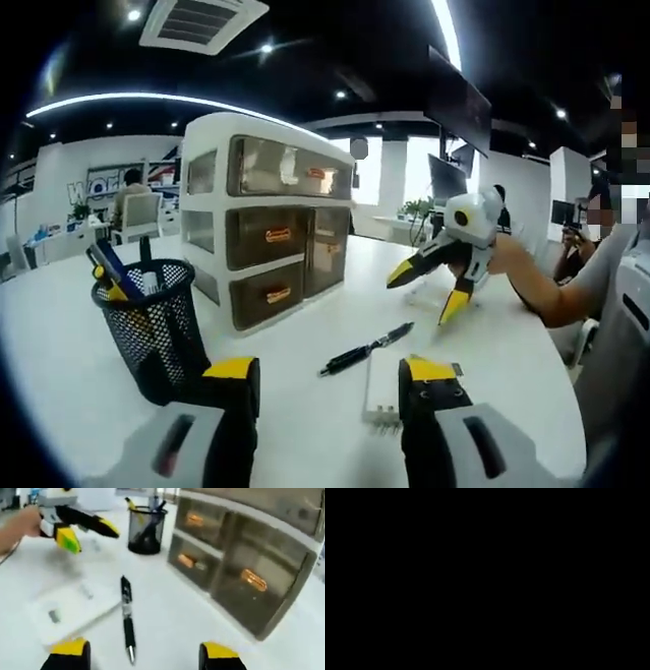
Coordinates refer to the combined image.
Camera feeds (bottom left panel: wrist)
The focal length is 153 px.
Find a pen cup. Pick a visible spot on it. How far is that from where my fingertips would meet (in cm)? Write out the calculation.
Where the fingertips would meet: pixel (160, 634), depth: about 12.8 cm
Pen cup: pixel (146, 529), depth: about 31.0 cm
Ahead = object depth - fingertip depth = 31.0 - 12.8 = 18.2 cm
Right of the fingertips: about -1.3 cm
Down from the fingertips: about -14.6 cm
Distance = sqrt(ahead^2 + right^2 + down^2) = sqrt(18.2^2 + (-1.3)^2 + (-14.6)^2) = 23.4 cm
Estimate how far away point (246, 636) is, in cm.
16.2
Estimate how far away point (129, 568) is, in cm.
28.1
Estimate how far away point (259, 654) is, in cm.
13.6
